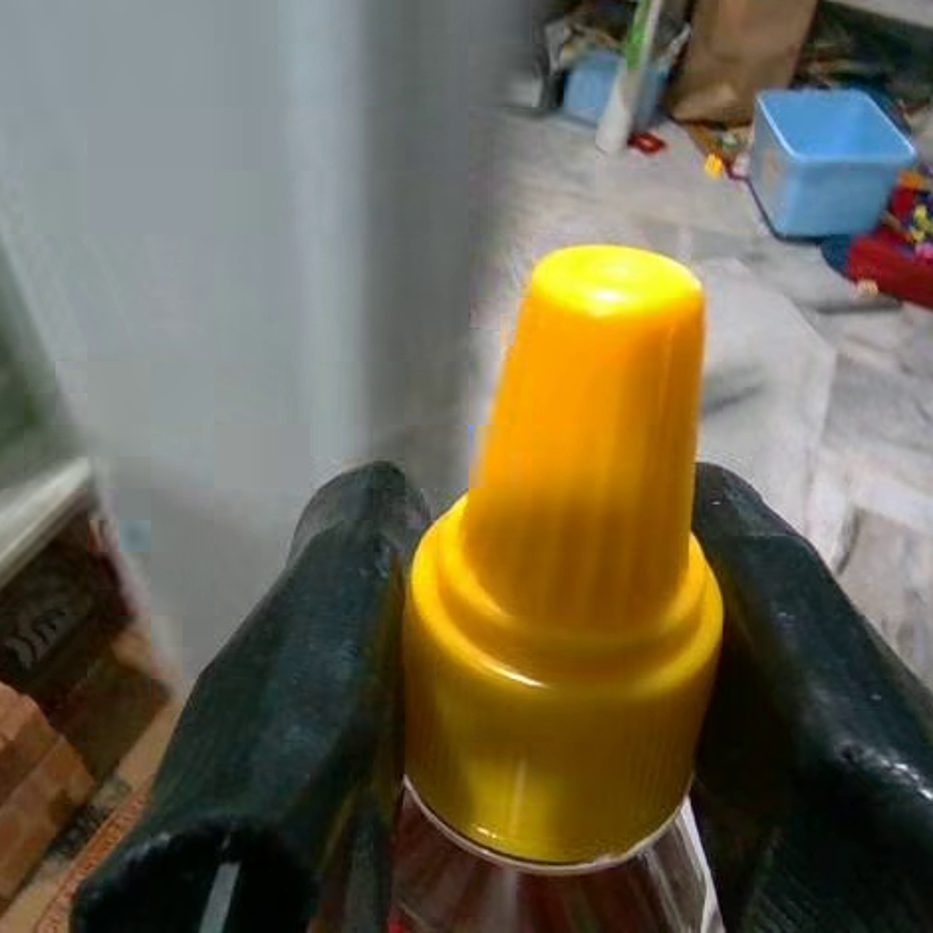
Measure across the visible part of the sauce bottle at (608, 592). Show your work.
Actual span ~ 2.7 cm
Edge pixels: (411, 585), (718, 597)
Span in pixels = sqrt((718 - 411)**2 + (597 - 585)**2) = 307 px
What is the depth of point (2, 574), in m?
0.689
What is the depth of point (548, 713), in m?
0.063
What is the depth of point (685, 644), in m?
0.066
